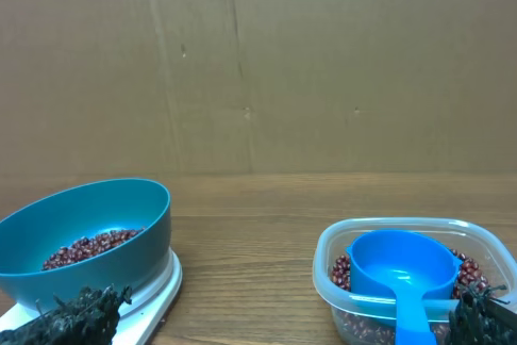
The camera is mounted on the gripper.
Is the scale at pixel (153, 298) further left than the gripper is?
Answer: Yes
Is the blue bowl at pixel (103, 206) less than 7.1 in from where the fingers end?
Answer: No
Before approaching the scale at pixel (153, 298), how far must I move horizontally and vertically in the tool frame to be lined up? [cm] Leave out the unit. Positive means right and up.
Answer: -13.3, -17.4
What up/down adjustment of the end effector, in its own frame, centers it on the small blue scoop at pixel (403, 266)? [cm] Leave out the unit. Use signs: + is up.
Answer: -13.2
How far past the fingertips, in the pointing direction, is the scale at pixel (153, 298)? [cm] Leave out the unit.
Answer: 18.6
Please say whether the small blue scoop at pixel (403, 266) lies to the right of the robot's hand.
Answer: Yes
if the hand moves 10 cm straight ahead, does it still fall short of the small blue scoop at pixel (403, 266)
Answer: Yes
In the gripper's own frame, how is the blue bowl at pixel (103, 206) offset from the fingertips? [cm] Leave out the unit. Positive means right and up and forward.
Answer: -22.2, -12.6, 28.6
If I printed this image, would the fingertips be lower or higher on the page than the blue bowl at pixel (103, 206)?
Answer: Lower
